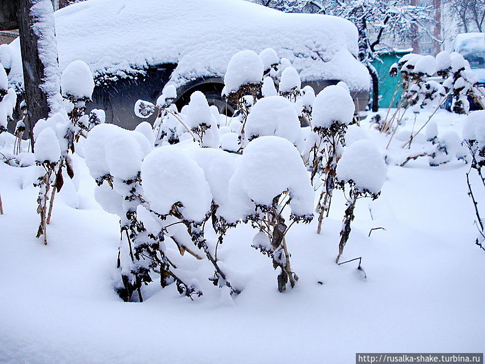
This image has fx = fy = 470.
Q: I want the one farther from the camera, the snow cap on plant at (271, 178) or the dried plant stem at (347, 224).
A: the dried plant stem
Q: depth of the white snow mound at (362, 167)
(in m)
A: about 1.36 m
Q: How far is the dried plant stem at (347, 224) located from the white snow mound at (362, 167)? (in m)
A: about 0.19 m
Q: closer one? the surface at (391, 312) / the surface at (41, 245)
A: the surface at (391, 312)
Q: i need the depth for the surface at (253, 162)
(in m)
A: about 1.13 m
Q: Tell me how far into the scene the surface at (42, 171) sits, measured from the camera. (in m)
A: about 1.55 m
